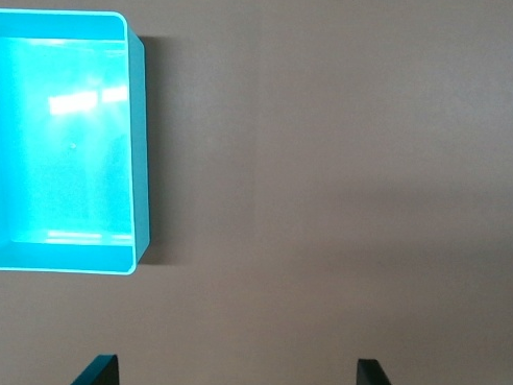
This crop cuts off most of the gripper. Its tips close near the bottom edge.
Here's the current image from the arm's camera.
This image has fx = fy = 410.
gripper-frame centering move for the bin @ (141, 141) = Left: 0.156 meters, up: 0.146 meters.
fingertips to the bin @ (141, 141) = 0.450 meters.
